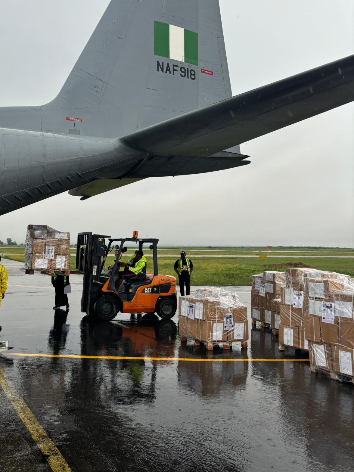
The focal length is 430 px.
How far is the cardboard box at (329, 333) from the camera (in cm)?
681.6
